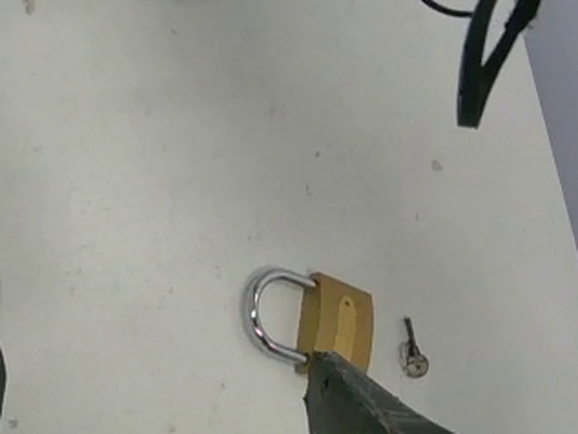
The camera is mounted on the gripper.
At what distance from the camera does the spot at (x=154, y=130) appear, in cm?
46.4

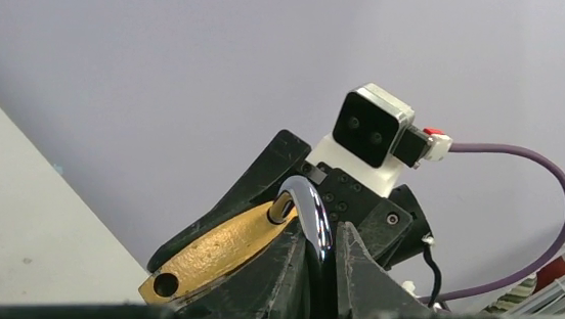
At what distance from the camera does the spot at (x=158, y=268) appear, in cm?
20.0

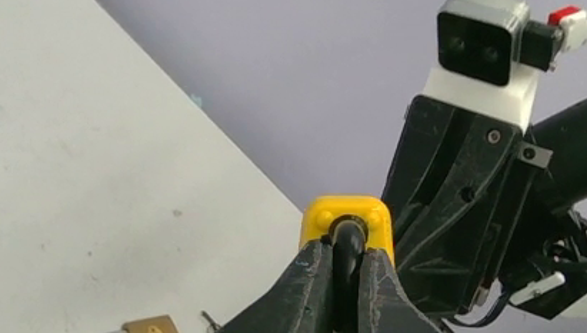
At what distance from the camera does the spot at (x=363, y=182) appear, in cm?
93.2

